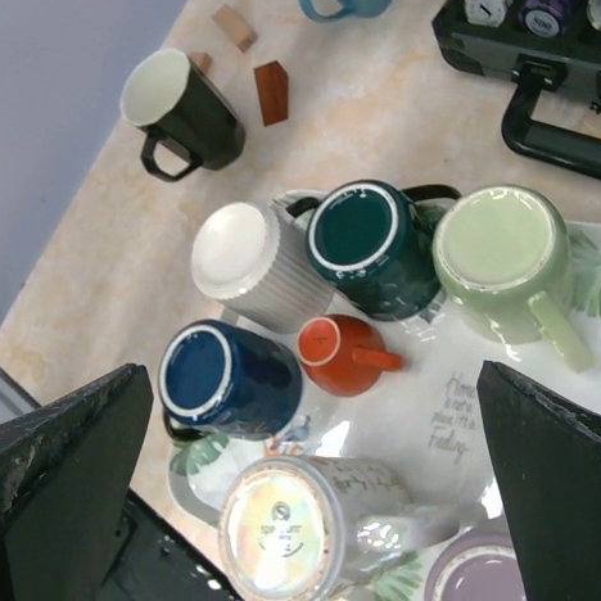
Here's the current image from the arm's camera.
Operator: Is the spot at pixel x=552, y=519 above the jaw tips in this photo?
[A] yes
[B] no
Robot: [B]
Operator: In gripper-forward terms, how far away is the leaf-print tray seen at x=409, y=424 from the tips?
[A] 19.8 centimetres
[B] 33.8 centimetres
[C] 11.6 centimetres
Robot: [C]
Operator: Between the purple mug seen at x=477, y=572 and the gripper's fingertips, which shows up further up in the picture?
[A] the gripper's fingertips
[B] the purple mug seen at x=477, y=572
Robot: [A]
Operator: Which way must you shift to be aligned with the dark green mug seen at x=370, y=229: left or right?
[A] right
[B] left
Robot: [A]
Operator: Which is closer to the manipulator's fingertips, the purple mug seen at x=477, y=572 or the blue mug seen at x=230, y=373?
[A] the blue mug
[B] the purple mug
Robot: [B]
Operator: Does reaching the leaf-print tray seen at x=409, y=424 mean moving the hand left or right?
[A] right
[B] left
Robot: [A]
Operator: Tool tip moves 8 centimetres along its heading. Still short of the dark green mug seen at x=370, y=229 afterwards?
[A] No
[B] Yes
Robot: [B]
